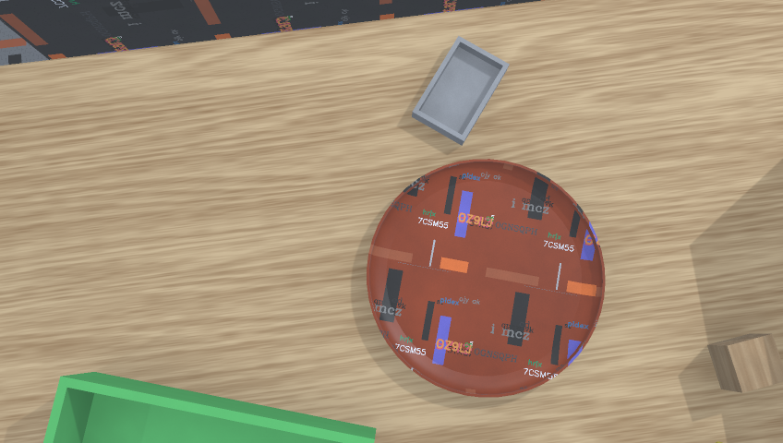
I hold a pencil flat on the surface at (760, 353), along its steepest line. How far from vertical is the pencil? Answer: 90°.
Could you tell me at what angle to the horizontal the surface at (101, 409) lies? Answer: 0°.
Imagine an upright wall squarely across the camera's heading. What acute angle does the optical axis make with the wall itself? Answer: 9°.
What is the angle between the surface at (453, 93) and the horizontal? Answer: 0°.
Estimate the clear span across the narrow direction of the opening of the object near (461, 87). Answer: 4.0 centimeters.
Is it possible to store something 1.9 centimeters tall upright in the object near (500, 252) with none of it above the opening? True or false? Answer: False.
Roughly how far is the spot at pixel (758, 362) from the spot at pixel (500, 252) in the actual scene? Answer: 20.5 centimeters.
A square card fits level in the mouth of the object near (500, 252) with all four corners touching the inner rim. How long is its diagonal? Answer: 18.2 centimeters.
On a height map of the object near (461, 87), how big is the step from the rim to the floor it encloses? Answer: 1.1 centimeters.
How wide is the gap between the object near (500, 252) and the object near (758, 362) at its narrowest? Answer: 9.0 centimeters.
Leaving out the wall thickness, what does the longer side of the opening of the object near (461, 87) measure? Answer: 6.7 centimeters.
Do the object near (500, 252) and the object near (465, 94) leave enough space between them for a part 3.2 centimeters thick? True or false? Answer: False.
